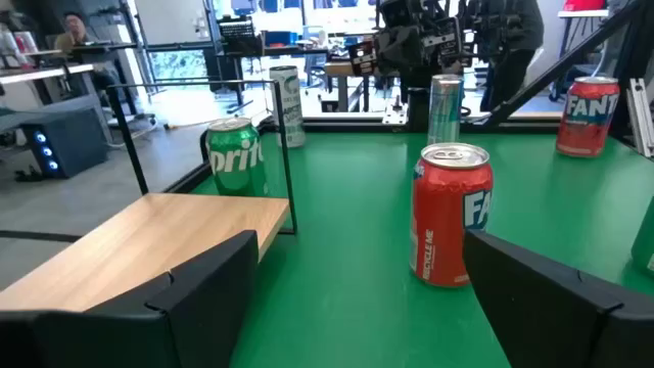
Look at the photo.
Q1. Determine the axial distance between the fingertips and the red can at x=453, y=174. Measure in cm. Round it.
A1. 17 centimetres.

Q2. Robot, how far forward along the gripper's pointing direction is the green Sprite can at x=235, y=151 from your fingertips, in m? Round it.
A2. 0.31 metres.

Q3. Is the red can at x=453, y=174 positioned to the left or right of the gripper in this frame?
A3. Right.

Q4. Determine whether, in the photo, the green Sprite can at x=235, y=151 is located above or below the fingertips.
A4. Above.

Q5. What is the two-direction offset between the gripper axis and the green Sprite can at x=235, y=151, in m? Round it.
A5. Left 0.13 metres, down 0.04 metres.

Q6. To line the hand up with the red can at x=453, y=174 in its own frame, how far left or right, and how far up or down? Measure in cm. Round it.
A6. Right 9 centimetres, down 3 centimetres.

